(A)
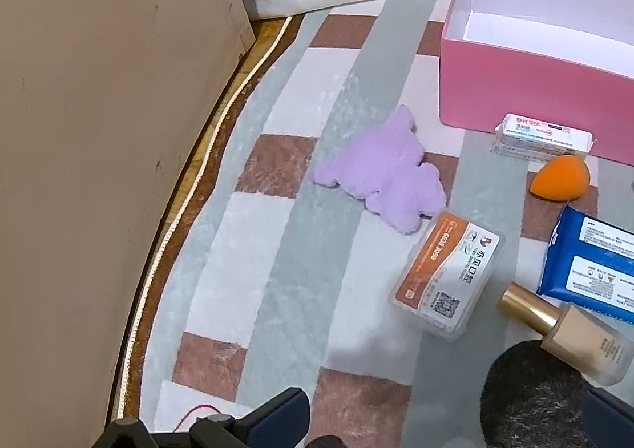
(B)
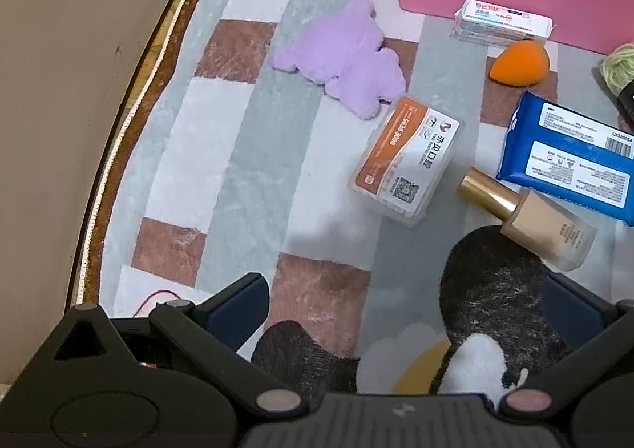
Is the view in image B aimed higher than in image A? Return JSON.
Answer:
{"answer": "no"}
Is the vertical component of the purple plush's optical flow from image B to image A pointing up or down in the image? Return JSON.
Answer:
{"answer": "down"}
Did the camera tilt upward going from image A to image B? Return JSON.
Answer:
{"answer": "no"}
